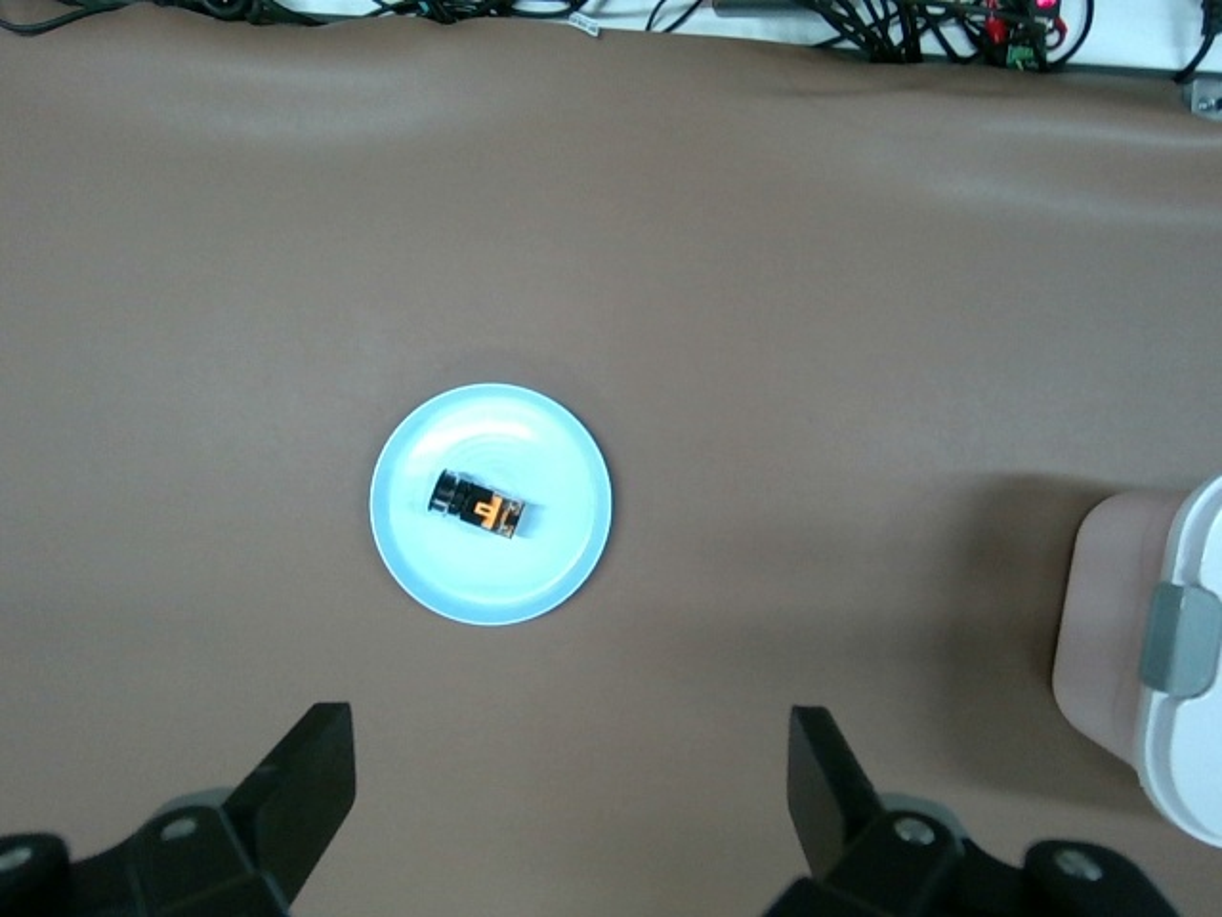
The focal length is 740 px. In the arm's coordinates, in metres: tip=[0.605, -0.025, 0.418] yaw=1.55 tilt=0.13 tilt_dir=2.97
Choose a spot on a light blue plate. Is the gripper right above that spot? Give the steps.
Light blue plate: pixel (506, 438)
Where the gripper would land: (595, 569)
Offset right in the image ≈ -0.068 m
Offset up in the image ≈ 0.104 m
Image right, in the arm's axes = (cos(yaw), sin(yaw)) = (cos(1.55), sin(1.55)) = (0.021, 1.000)
Image up, in the arm's axes = (-sin(yaw), cos(yaw)) = (-1.000, 0.021)
Move = offset right × image right + offset up × image up = -0.068 × (0.021, 1.000) + 0.104 × (-1.000, 0.021) = (-0.105, -0.066) m
Goal = tip + move = (0.605, -0.025) + (-0.105, -0.066) = (0.500, -0.091) m
Length of the move = √((-0.105)² + (-0.066)²) = 0.124 m
Lined up (within 0.02 m)? 0.124 ≥ 0.02, so no
